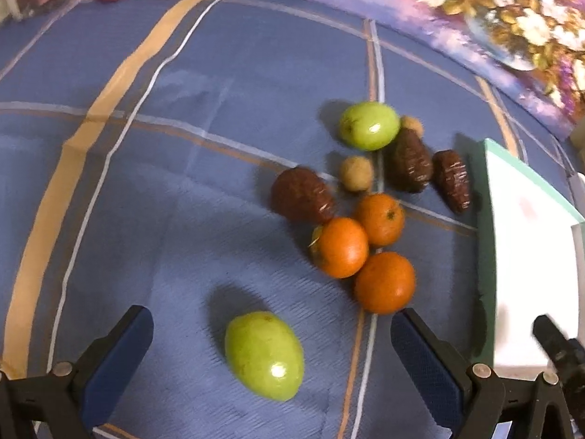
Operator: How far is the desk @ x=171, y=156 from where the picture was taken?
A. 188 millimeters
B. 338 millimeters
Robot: A.
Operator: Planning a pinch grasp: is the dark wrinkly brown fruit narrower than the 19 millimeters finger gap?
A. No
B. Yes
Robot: A.
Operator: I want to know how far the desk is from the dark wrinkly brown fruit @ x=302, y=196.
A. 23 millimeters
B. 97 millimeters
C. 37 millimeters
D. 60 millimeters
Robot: B.
